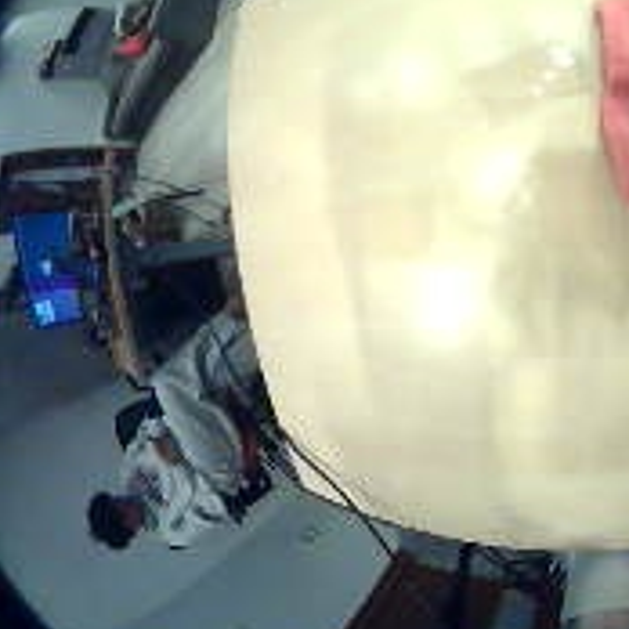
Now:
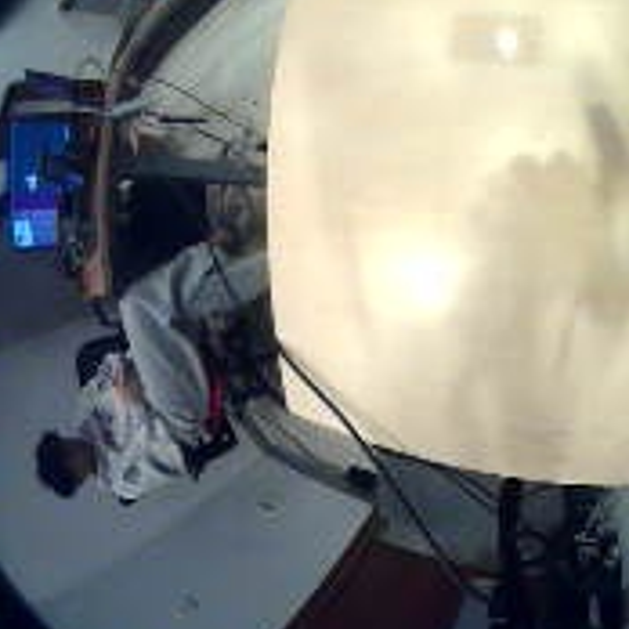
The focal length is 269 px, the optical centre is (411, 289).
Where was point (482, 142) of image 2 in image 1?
[393, 328]
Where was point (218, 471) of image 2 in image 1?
[259, 512]
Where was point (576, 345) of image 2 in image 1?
[487, 467]
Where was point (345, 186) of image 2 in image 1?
[306, 348]
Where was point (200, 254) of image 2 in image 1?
[219, 327]
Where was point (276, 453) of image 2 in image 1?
hidden
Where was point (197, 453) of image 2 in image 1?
[237, 499]
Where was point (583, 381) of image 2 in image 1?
[499, 488]
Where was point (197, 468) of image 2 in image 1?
[239, 512]
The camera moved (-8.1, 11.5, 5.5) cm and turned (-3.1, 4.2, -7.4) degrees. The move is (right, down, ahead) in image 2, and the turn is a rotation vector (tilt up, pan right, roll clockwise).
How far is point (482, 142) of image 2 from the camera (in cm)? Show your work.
In image 1: (393, 328)
Lens distortion: too large to triangulate
Estimated depth ≈ 16.3 cm
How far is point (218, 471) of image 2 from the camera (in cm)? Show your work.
In image 1: (259, 512)
Lens distortion: too large to triangulate
Estimated depth ≈ 130.0 cm
